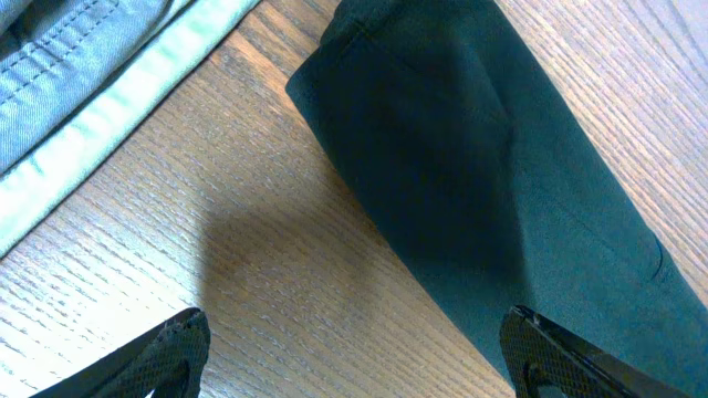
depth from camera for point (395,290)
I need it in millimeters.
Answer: approx. 162 mm
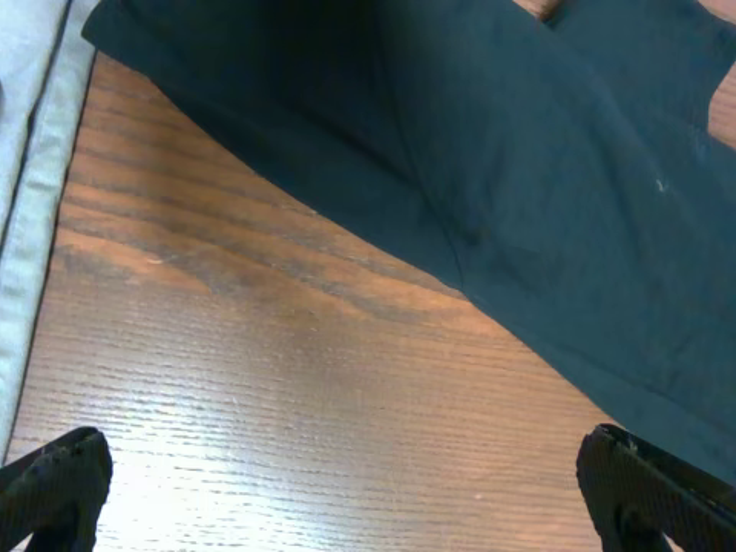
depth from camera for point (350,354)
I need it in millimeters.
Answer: approx. 237 mm
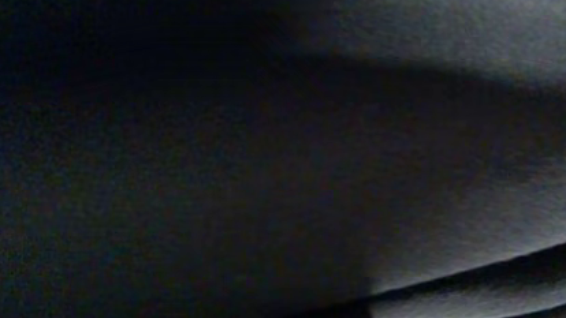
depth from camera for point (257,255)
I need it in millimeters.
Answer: approx. 91 mm
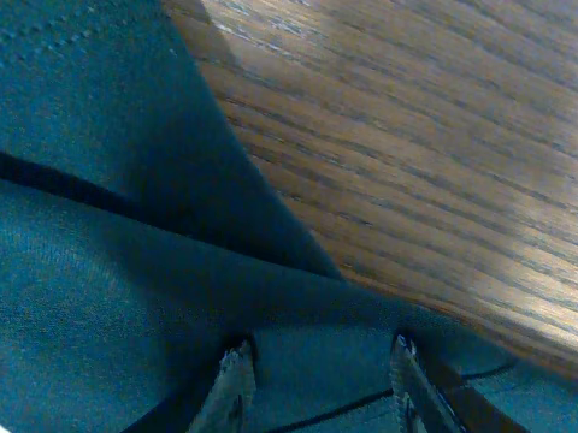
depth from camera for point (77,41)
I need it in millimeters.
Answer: approx. 82 mm
